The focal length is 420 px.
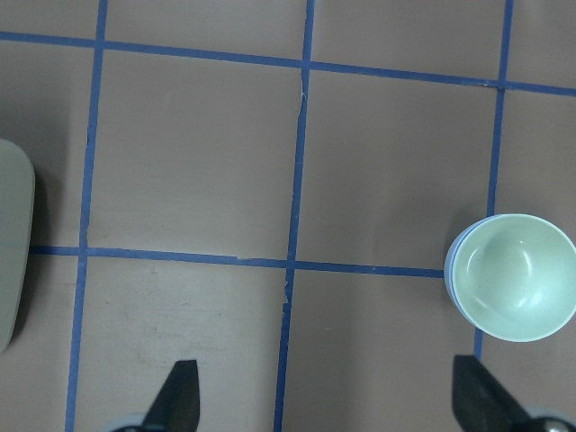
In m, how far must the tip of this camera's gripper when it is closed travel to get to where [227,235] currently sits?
0.344

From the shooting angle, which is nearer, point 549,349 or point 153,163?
point 153,163

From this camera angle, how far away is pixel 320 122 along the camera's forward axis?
49.8 centimetres

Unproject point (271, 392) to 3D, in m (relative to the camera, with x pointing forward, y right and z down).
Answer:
(0.496, -0.025, 0.212)

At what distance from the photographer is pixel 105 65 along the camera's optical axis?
0.479m

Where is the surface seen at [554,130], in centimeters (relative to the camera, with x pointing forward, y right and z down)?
(52.2, 33.1, -10.7)

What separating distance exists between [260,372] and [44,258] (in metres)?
0.282

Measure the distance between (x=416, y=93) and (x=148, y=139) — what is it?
0.324 metres

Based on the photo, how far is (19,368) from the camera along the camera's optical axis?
474 mm

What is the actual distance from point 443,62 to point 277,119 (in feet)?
0.706

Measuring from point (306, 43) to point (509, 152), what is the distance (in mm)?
285

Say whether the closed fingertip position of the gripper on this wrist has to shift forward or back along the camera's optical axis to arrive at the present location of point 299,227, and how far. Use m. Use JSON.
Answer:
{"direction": "forward", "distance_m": 0.337}

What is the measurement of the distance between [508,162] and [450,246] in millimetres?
128

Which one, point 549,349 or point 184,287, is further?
point 549,349

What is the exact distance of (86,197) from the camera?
47.9 centimetres

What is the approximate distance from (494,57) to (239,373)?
494mm

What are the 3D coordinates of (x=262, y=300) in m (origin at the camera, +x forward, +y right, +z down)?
(0.494, -0.035, 0.101)

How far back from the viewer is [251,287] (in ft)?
1.619

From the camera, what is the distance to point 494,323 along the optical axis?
47.8cm

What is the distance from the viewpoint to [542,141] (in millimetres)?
521

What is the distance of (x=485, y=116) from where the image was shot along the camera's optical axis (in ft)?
1.686

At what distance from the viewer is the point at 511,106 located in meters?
0.516

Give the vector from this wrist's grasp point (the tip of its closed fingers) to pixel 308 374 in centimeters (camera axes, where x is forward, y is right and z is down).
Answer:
(33.8, 0.8, 13.3)

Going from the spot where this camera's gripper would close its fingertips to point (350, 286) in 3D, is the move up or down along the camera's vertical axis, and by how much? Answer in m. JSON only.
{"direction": "down", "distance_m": 0.028}
